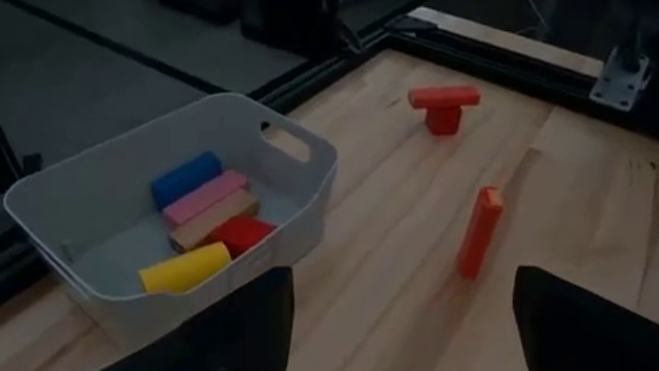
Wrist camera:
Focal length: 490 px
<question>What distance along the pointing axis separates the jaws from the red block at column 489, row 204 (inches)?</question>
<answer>9.1 inches</answer>
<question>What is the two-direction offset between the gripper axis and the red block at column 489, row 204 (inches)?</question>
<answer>3.1 inches to the right, 2.3 inches down</answer>
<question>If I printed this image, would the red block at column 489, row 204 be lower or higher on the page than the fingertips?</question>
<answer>higher</answer>
